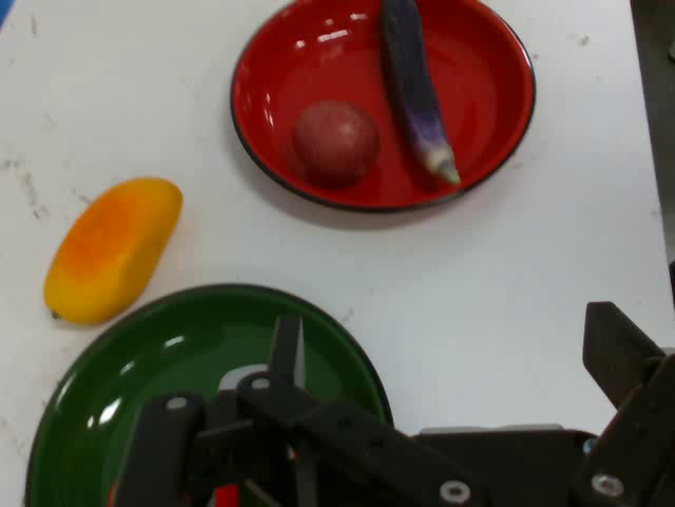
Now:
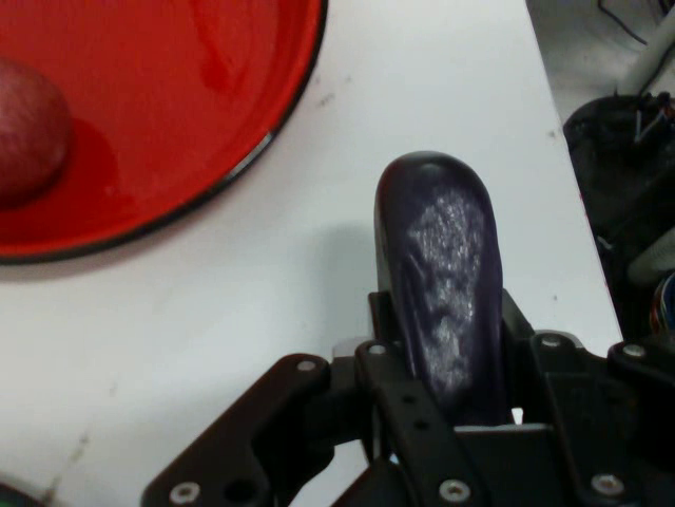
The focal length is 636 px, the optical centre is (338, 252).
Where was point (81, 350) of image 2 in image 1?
[358, 268]
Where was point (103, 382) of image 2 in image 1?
[367, 287]
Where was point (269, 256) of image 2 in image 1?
[471, 242]
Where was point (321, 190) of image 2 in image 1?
[507, 214]
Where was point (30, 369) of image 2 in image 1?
[328, 271]
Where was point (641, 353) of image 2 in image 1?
out of view
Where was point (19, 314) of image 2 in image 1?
[327, 243]
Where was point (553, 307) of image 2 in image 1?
[641, 306]
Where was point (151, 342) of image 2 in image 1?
[396, 272]
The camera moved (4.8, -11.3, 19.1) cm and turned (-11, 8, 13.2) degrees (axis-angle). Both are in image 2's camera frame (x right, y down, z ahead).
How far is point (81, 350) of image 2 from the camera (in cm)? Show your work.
In image 1: (358, 268)
Lens distortion: small
Corrected for the turn = (358, 268) rotated by (11, -8, -13.2) degrees = (258, 151)
Shift in y = 151 - 350 = -199 px
Pixels from centre = 151 - 252 = -101 px
Depth = (focal length × move down - pixels from centre × move ahead) / shift = (636 × (-11.3) - (-101) × 19.1) / (-199) = (-7186.8 - (-1929.1)) / (-199) = -5257.7 / (-199) = 26.4 cm
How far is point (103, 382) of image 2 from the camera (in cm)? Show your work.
In image 1: (367, 287)
Lens distortion: small
Corrected for the turn = (367, 287) rotated by (11, -8, -13.2) degrees = (272, 168)
Shift in y = 168 - 382 = -214 px
Pixels from centre = 168 - 252 = -84 px
Depth = (focal length × move down - pixels from centre × move ahead) / shift = (636 × (-11.3) - (-84) × 19.1) / (-214) = (-7186.8 - (-1604.4)) / (-214) = -5582.4 / (-214) = 26.1 cm
